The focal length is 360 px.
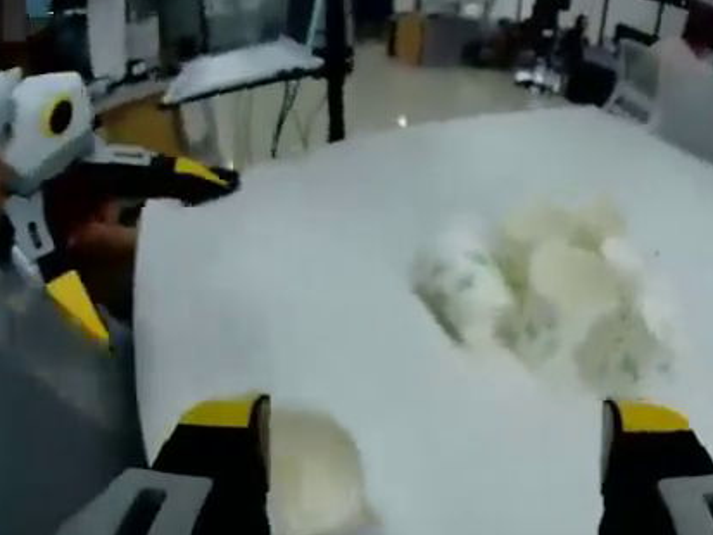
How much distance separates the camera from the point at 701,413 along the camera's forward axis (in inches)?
7.69

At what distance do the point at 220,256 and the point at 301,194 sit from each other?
15.4cm

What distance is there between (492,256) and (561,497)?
207 millimetres

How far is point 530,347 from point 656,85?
2177mm

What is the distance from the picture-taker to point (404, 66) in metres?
4.831

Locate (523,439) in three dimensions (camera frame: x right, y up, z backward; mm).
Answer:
(115, -129, -226)

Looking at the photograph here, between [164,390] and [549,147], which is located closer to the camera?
[164,390]

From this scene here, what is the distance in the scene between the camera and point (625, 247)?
9.86 inches

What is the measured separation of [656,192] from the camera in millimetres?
484

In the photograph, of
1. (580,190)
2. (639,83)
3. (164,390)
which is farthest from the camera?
(639,83)

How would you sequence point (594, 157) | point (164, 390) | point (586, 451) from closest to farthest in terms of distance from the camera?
point (586, 451), point (164, 390), point (594, 157)

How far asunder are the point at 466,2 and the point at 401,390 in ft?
19.297

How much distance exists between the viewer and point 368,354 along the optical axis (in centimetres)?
29.9

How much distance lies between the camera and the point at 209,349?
1.015 feet

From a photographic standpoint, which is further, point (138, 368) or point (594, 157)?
point (594, 157)

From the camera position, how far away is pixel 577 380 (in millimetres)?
255

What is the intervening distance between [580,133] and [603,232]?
1.928 feet

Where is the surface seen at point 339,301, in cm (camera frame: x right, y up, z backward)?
(-1.7, -3.2, -34.9)

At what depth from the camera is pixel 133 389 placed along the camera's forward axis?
0.293 meters

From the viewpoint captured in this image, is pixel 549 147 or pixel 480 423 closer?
pixel 480 423

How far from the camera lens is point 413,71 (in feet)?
15.089

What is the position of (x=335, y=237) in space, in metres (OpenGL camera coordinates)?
(-0.024, 0.035, -0.424)

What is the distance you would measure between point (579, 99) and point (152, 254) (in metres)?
4.637
